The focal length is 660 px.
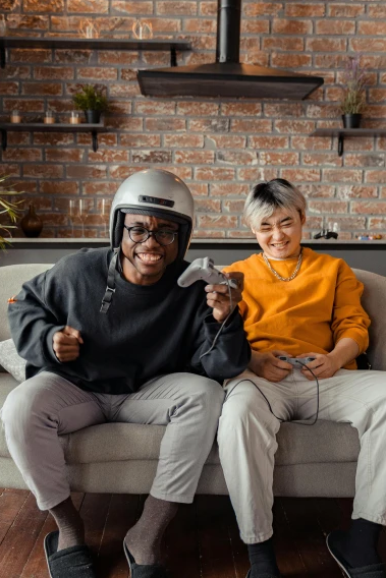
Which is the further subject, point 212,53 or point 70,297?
point 212,53

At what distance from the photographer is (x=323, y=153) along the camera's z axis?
3.81 meters

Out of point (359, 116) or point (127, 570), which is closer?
point (127, 570)

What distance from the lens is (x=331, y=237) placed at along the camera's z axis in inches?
140

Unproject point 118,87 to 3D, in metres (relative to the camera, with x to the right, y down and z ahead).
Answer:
(-0.42, -1.13, 3.73)

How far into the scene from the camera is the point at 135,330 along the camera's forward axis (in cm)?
179

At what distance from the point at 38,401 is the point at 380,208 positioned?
108 inches

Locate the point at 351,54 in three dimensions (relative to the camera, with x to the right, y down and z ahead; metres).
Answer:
(0.89, -1.32, 3.76)

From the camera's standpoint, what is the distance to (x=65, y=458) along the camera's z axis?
1730mm

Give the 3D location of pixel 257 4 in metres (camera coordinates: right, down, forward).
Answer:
(0.35, -1.57, 3.70)

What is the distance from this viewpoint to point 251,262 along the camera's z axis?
2135 mm

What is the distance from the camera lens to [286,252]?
6.81ft

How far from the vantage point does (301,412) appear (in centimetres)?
184

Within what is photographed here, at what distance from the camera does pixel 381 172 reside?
3832 mm

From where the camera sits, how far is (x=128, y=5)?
12.1ft

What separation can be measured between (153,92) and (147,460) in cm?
247

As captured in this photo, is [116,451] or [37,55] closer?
[116,451]

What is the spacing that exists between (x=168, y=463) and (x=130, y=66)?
267 centimetres

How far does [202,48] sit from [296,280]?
7.04ft

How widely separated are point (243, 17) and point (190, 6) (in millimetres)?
300

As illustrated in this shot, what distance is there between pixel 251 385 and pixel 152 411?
0.28 metres
